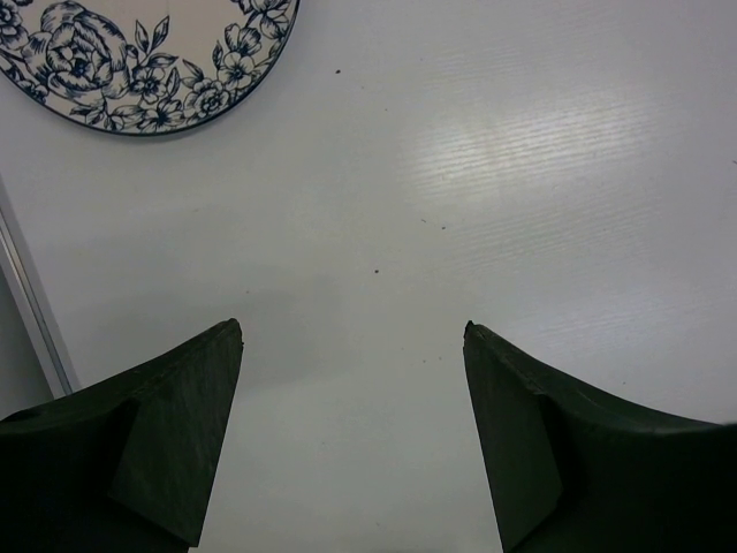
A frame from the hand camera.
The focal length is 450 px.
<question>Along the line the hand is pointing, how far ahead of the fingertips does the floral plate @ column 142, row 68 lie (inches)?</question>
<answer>Approx. 8.7 in.</answer>
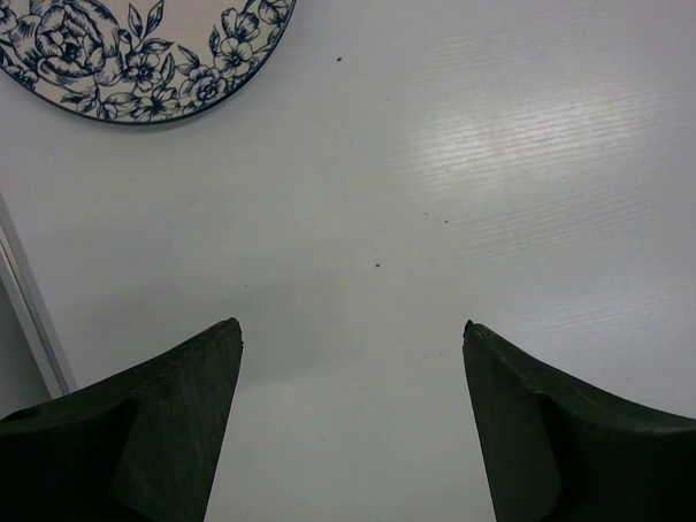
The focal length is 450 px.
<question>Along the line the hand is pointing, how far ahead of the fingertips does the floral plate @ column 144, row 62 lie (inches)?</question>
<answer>Approx. 8.4 in.</answer>
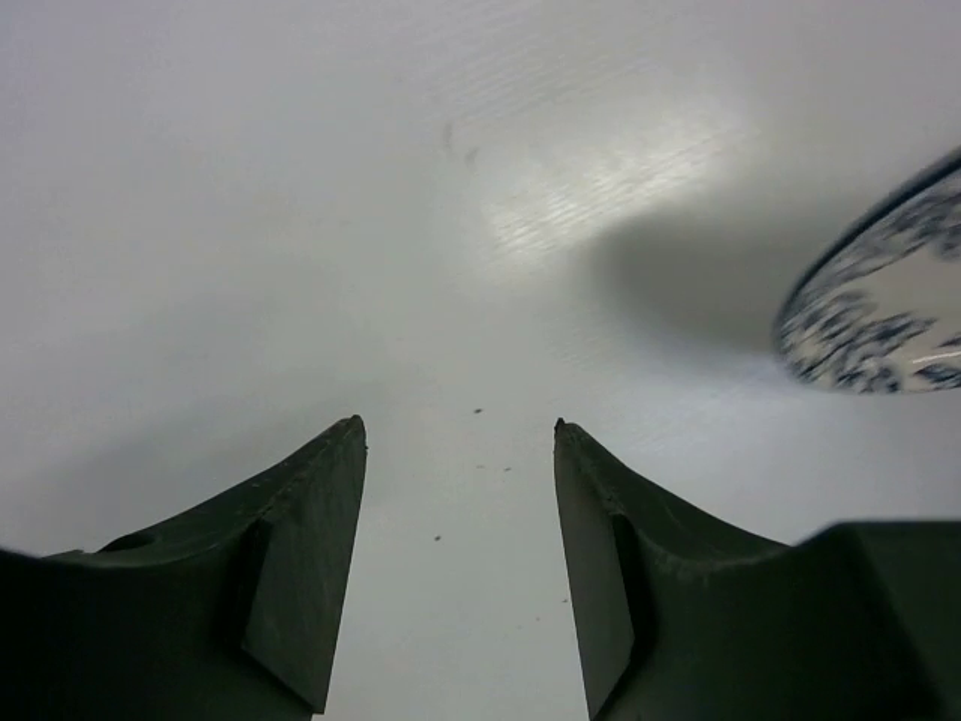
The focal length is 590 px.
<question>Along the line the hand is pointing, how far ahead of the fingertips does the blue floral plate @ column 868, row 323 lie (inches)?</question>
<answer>Approx. 4.2 in.</answer>
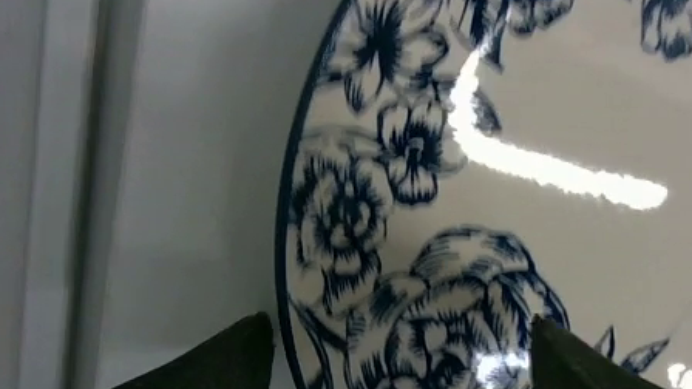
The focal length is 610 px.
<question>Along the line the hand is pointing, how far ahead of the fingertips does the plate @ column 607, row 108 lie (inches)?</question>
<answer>Approx. 1.5 in.</answer>
